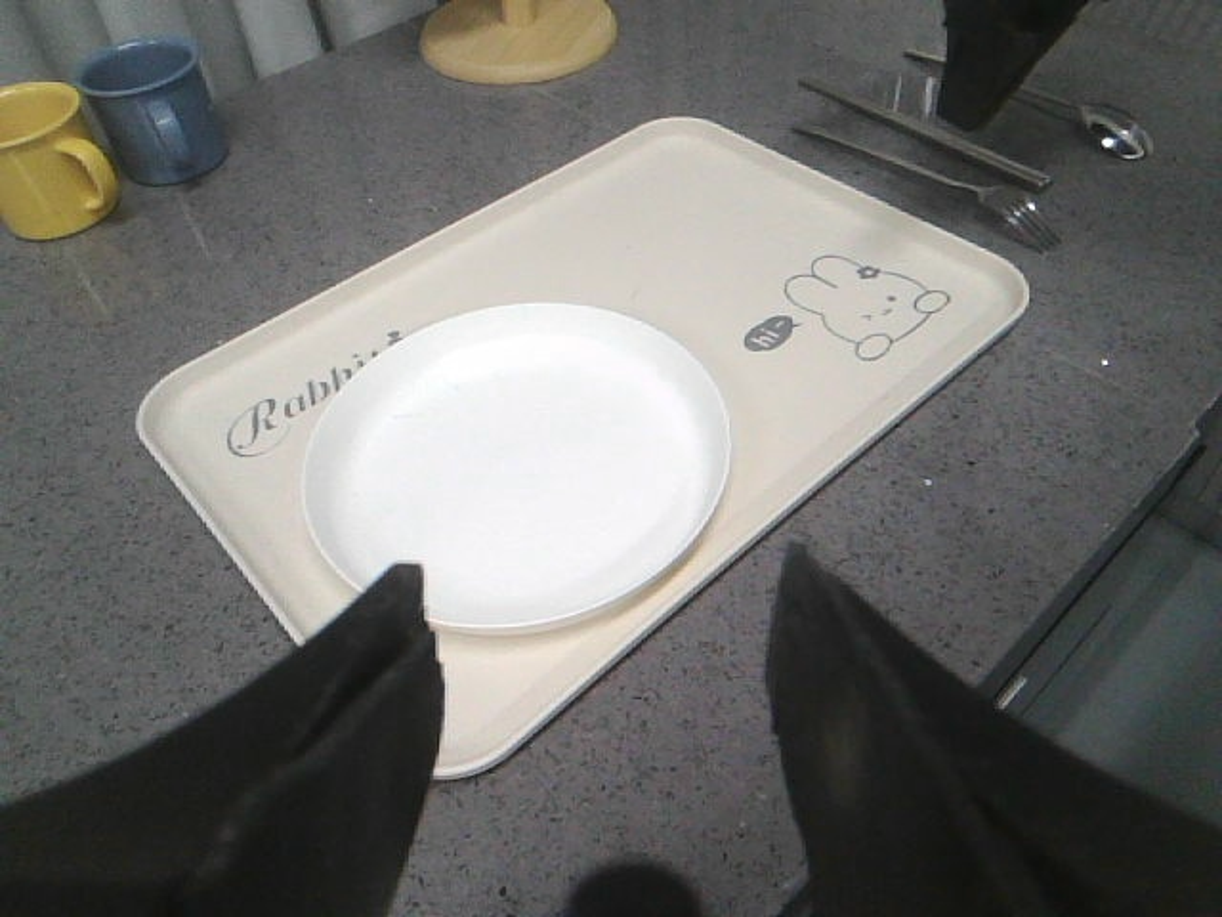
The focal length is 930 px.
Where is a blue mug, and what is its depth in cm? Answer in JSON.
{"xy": [146, 90], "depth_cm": 55.7}
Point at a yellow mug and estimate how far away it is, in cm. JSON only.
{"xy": [58, 180], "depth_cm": 55.1}
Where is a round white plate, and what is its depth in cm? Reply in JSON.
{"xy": [531, 449], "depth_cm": 41.9}
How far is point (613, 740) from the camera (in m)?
0.330
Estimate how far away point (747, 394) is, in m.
0.439
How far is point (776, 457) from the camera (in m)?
0.410
